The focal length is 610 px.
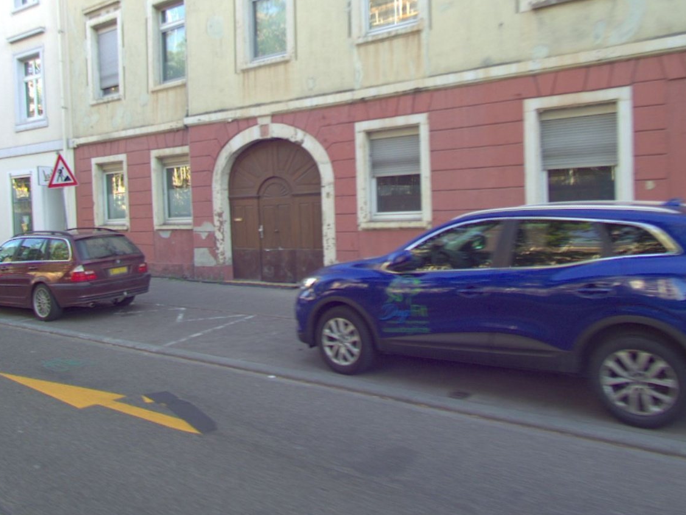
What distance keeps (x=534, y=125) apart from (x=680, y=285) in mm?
5373

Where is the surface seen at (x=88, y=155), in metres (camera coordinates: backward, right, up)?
(-15.62, -6.83, 2.67)

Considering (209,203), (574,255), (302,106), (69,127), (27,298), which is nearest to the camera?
(574,255)

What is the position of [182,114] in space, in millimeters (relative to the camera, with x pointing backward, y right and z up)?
(-13573, -3714, 3193)

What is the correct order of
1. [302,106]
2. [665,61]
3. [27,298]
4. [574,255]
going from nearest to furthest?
[574,255], [665,61], [27,298], [302,106]

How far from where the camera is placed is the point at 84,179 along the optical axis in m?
15.8

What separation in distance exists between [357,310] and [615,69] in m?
5.49

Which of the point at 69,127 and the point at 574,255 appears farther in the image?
the point at 69,127

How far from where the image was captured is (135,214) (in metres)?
14.8

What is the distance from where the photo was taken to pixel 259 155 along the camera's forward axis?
12.4m

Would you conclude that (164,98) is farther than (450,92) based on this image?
Yes

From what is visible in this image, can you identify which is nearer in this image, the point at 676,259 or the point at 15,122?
the point at 676,259

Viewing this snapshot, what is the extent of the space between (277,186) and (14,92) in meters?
10.2

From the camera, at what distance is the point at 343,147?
36.7 ft

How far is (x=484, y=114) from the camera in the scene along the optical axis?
31.9 feet

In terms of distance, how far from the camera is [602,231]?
4756 millimetres

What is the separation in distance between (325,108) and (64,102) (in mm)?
8840

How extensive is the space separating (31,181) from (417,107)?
1240 cm

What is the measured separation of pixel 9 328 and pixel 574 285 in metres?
8.45

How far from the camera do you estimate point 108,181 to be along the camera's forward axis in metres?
15.9

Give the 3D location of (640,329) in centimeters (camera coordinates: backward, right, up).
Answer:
(-484, 222, -52)

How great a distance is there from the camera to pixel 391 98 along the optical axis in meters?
10.6

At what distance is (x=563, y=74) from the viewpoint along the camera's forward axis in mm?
9089
